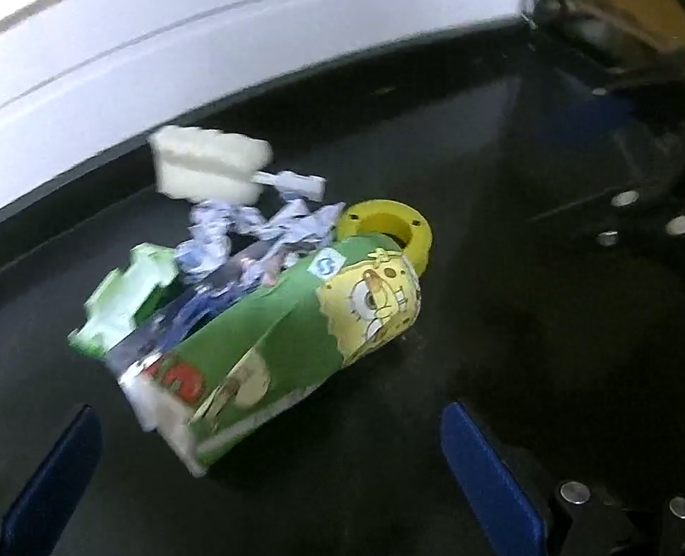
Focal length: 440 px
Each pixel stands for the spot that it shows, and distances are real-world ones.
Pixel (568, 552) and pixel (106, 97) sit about 34.1 centimeters from each other.
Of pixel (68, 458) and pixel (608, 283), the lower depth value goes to pixel (68, 458).
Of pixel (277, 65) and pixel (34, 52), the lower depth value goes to pixel (34, 52).
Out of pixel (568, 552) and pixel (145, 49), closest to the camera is pixel (568, 552).
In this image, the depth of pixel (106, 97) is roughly 26.0 centimeters.
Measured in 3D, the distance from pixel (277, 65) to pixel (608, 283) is 30.3 centimeters.
